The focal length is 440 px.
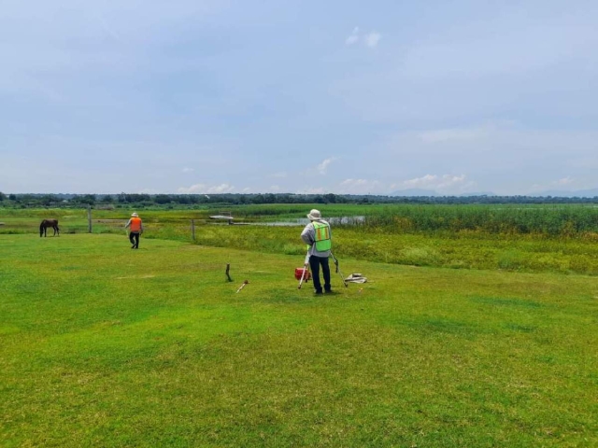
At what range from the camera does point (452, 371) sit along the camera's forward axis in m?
5.24

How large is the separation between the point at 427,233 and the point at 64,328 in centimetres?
2710

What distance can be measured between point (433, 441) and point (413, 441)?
17 centimetres

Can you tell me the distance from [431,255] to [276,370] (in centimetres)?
1286

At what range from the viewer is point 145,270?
1292 centimetres

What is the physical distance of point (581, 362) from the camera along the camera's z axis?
556 cm

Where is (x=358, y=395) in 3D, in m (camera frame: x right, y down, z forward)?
(0.62, 1.80, 4.59)

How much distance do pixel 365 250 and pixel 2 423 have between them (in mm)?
15777

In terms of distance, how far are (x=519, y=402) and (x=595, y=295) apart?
693cm

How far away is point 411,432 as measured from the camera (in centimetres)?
390

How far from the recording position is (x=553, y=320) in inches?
296

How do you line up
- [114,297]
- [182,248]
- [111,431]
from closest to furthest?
1. [111,431]
2. [114,297]
3. [182,248]

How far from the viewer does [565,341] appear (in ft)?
21.0

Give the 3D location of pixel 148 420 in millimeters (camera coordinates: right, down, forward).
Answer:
(-1411, 1839, 4082)

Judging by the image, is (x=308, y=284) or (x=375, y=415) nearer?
(x=375, y=415)

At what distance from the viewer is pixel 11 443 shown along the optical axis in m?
3.69

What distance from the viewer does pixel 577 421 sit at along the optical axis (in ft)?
13.5

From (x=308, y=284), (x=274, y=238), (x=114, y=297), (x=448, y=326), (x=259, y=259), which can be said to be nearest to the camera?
(x=448, y=326)

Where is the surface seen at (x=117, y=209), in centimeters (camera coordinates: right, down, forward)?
(-2504, -200, 6016)

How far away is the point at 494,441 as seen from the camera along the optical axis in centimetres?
377

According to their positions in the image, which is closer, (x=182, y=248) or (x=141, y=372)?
(x=141, y=372)

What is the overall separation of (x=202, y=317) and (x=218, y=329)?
0.78 m
